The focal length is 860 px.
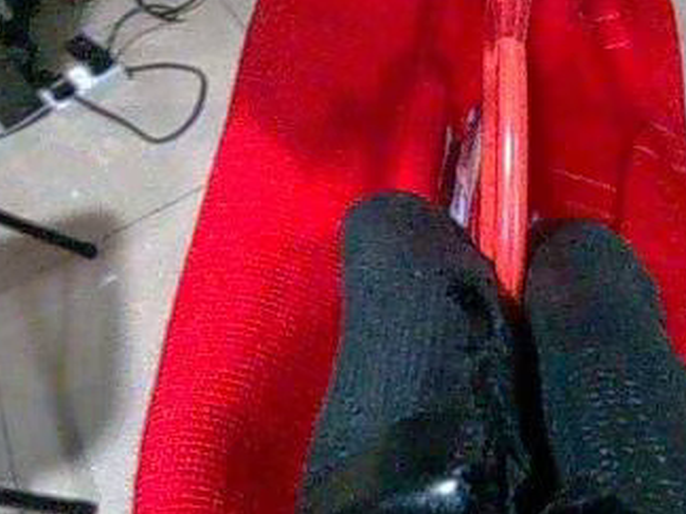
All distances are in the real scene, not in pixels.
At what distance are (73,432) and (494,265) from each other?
3.381ft

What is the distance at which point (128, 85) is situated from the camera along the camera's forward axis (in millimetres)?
1423

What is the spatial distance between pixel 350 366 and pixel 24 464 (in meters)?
1.058

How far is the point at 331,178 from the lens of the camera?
0.462 ft

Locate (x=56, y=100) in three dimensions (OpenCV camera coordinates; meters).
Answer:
(-0.474, -0.264, 1.459)

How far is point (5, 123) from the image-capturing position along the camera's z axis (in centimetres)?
146.9

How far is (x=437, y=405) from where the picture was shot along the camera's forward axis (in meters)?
0.061

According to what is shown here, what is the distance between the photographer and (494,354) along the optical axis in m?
0.066

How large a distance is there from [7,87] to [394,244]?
4.882 feet

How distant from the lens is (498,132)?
0.309 ft

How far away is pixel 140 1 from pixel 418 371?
5.346 feet

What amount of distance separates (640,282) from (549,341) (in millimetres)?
14

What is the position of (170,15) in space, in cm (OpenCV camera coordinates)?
(-30.4, -42.9, 151.9)

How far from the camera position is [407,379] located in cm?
6.3

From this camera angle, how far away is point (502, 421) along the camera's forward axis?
6.2 centimetres

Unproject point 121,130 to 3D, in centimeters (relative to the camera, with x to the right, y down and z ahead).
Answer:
(-34.1, -20.0, 135.9)

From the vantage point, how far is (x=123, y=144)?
1335mm

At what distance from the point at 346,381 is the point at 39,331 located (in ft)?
3.782

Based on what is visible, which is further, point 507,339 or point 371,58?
point 371,58
